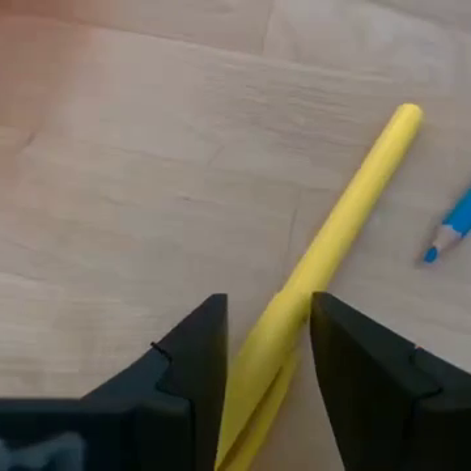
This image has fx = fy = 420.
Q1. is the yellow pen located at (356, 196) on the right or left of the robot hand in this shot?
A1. right

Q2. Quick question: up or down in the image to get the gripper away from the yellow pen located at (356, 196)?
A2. down

